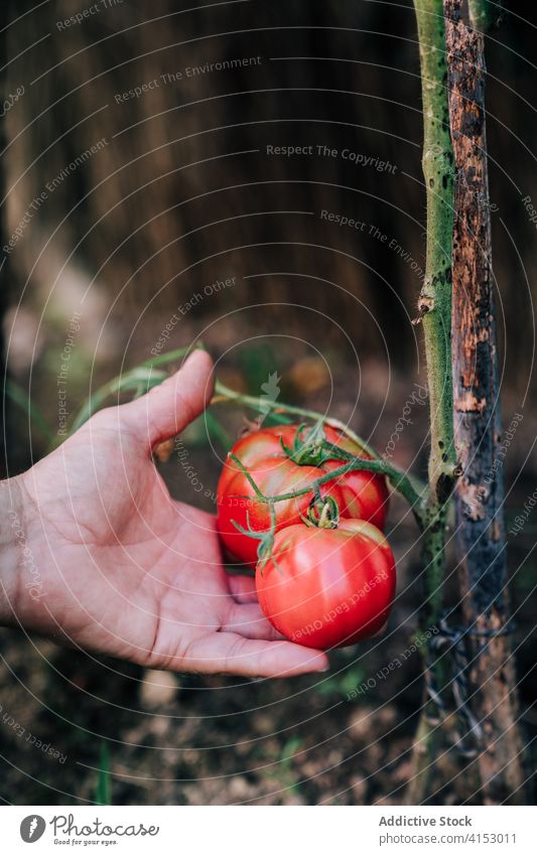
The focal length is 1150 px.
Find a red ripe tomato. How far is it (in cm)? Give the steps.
Location: (283, 481)
Edge pixels: (217, 497), (380, 475)
Apparent size = √((380 - 217)² + (497 - 475)²) = 164 px
Physical size ≈ 7.9 cm
Distance = focal length · physical size / apparent size = 1150 · 7.9 / 164 = 55.4 cm
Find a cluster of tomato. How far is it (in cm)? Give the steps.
Location: (308, 534)
Edge pixels: (262, 429), (355, 643)
Apparent size = √((355 - 262)² + (643 - 429)²) = 233 px
Physical size ≈ 10.6 cm
Distance = focal length · physical size / apparent size = 1150 · 10.6 / 233 = 52.3 cm
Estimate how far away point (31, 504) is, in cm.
58.0
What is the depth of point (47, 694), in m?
0.765
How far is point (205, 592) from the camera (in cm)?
60.0
